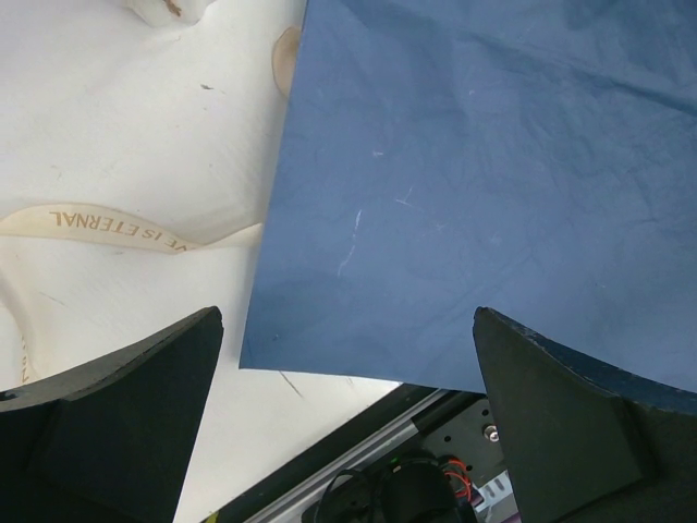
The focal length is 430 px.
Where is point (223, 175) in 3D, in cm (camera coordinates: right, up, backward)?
(-8.7, 6.3, -29.3)

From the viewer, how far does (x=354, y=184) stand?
30.1cm

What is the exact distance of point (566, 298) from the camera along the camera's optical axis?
357mm

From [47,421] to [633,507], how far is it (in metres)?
0.09

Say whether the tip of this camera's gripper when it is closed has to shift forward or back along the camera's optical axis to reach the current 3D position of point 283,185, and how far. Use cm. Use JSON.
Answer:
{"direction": "forward", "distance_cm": 14.1}

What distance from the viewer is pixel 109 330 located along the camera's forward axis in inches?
12.12

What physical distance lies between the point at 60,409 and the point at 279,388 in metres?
0.28

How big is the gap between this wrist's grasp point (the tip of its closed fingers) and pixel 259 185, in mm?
178

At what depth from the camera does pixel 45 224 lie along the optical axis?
28.3 cm

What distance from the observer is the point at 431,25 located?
0.940 feet

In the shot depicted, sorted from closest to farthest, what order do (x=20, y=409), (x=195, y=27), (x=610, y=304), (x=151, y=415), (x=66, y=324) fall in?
(x=20, y=409), (x=151, y=415), (x=195, y=27), (x=66, y=324), (x=610, y=304)

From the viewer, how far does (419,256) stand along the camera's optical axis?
32.6cm

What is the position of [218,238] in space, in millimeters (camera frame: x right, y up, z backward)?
(-94, 21, -304)

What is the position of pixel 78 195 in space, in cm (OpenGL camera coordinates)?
(-18.1, 4.9, -28.2)

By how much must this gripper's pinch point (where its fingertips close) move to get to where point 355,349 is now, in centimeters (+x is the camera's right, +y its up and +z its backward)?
(0.6, -4.6, -18.6)

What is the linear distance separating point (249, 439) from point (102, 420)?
0.965 feet

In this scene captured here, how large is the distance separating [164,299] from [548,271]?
0.30m

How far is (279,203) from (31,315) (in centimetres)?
19.2

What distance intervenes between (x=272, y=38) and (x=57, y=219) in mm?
187

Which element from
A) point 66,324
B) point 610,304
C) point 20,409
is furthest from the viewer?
point 610,304

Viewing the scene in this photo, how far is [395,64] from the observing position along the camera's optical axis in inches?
11.32

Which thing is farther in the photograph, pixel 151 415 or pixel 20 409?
pixel 151 415

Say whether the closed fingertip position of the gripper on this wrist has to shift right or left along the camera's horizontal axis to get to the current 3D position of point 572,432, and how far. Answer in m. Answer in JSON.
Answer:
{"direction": "right", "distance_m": 0.045}

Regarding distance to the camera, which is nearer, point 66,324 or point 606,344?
point 66,324

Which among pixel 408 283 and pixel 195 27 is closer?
pixel 195 27

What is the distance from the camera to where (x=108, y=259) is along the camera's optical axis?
0.969 feet

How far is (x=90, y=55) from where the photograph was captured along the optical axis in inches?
10.35
